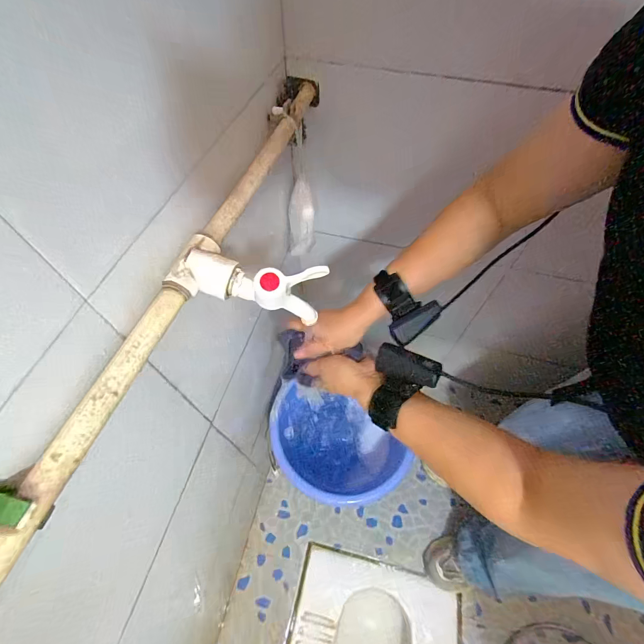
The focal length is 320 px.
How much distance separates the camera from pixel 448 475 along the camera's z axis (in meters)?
0.307

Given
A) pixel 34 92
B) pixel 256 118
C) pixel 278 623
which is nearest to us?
pixel 34 92

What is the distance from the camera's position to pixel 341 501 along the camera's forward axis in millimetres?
658

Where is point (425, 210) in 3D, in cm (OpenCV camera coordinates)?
(19.0, -20.5, 58.7)

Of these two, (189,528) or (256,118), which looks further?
(189,528)

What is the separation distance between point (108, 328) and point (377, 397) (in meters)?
0.266

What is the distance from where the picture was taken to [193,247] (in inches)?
11.13

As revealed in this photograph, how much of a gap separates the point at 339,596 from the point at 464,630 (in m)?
0.319

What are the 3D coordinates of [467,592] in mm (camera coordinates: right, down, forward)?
(379, 704, 845)

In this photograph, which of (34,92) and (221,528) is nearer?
(34,92)

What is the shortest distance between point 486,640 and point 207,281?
109.1 centimetres

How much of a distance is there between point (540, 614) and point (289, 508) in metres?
0.689

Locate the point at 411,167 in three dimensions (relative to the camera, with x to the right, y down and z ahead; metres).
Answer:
(0.145, -0.251, 0.517)

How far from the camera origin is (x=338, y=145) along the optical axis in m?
0.506

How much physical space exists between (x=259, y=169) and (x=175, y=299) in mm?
182

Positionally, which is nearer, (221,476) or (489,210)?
(489,210)

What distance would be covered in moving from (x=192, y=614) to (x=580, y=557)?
91.8 centimetres

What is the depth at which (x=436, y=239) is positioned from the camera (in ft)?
1.243

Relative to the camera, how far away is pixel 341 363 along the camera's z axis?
1.373 ft

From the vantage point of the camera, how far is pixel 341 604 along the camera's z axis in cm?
82.8

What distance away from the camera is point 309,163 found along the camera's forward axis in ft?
1.622

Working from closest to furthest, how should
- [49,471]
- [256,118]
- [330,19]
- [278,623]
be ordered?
[49,471] < [330,19] < [256,118] < [278,623]

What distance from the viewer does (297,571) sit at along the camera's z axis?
2.819 feet
